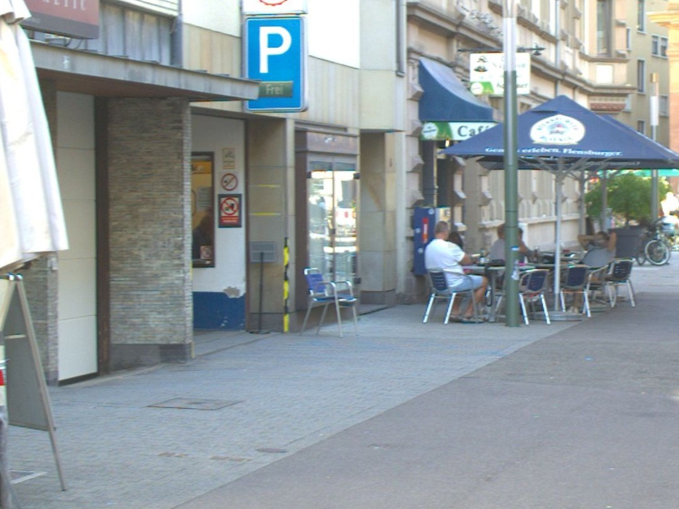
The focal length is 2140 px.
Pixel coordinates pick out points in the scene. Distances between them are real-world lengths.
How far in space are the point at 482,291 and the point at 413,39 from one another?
414 cm

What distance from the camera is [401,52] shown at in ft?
97.4

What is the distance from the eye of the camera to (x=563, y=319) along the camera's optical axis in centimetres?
2896

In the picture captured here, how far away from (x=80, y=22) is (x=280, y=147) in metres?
10.1

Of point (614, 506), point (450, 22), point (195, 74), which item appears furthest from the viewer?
point (450, 22)

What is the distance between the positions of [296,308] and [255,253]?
32.4 inches

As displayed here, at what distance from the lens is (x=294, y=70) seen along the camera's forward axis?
23324 millimetres

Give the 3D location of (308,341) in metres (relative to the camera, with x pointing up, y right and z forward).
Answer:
(-0.98, -0.36, 24.34)

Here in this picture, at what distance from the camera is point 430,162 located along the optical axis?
1289 inches

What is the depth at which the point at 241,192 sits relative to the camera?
25.6m

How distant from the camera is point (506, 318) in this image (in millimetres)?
28763

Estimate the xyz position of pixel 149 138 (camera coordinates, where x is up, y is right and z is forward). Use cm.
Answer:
(112, -185, 2084)

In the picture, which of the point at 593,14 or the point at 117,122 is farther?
the point at 593,14

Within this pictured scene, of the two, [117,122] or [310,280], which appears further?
[310,280]

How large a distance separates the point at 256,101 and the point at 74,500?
10.1 m

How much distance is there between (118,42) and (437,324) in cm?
981

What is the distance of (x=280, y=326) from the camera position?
2555 cm

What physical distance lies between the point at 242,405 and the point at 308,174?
925 cm

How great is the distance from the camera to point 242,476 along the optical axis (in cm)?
1236

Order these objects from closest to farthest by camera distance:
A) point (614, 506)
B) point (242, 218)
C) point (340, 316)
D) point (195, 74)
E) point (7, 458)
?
point (614, 506), point (7, 458), point (195, 74), point (242, 218), point (340, 316)

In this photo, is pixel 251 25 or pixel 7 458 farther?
pixel 251 25

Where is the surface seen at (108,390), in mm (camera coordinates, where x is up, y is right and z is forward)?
(-1093, -1867, 17288)

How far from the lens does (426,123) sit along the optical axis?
32673 mm
